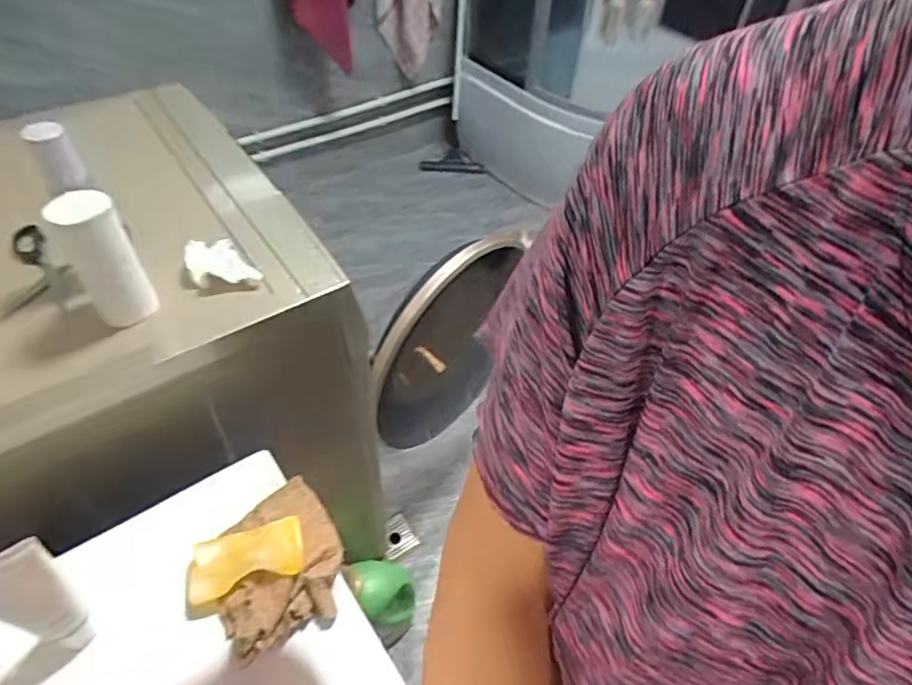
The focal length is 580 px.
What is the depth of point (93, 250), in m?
0.524
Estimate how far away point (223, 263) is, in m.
0.609
